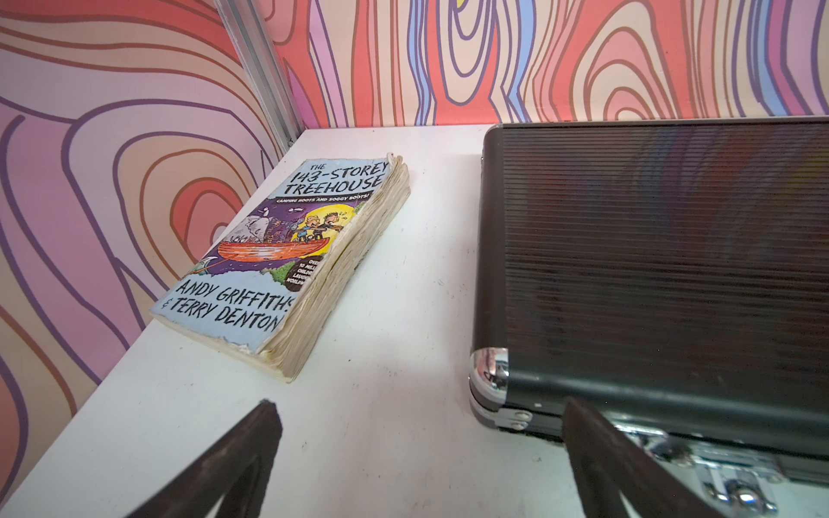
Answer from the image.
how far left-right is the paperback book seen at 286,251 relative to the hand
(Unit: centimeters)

left: 10.0

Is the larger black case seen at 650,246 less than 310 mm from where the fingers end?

yes

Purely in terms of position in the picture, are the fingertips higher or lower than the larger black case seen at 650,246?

lower

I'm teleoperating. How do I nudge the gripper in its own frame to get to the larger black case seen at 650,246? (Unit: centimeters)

right: 11.9, then up: 2.5, then forward: 7.0

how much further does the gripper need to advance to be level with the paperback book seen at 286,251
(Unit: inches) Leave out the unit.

5.5

